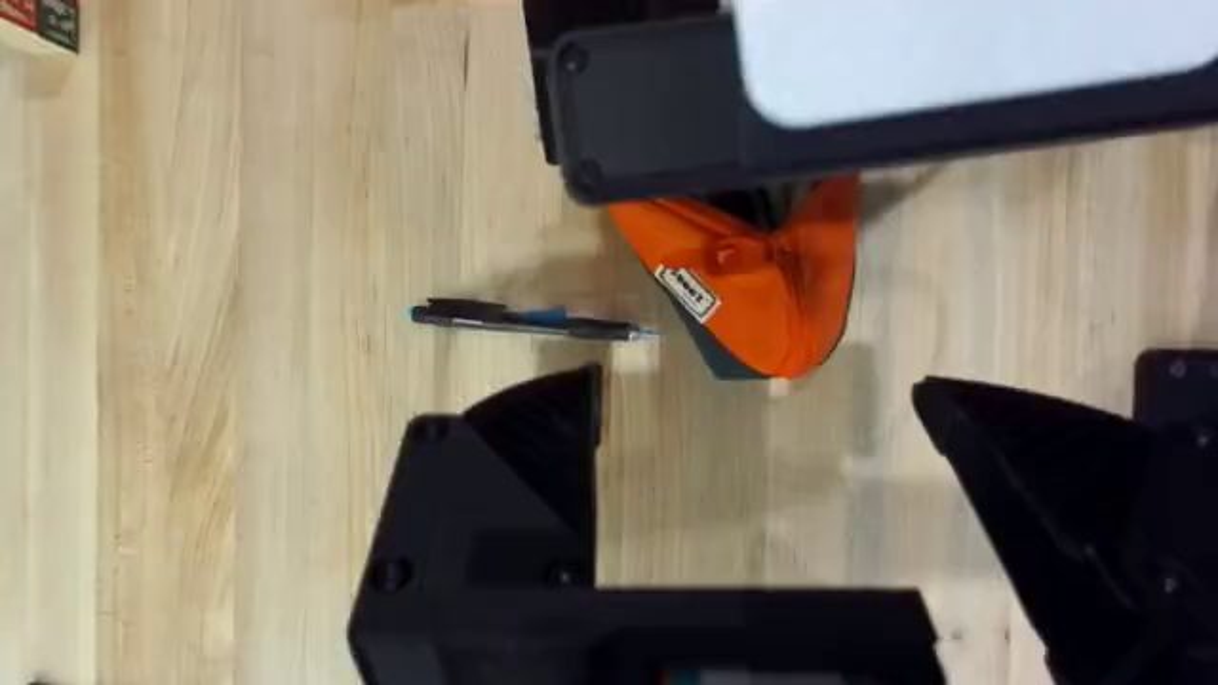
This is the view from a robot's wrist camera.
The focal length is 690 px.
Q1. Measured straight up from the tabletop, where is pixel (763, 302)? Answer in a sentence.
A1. It's 7.0 cm up.

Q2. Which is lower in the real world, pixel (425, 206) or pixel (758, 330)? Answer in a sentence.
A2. Pixel (425, 206) is lower.

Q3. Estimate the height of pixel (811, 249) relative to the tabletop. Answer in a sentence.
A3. Its height is 7.4 cm.

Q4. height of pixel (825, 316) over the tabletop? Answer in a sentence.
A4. It's 6.0 cm up.

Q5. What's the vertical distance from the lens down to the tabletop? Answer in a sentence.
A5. The camera is at 40.2 cm.

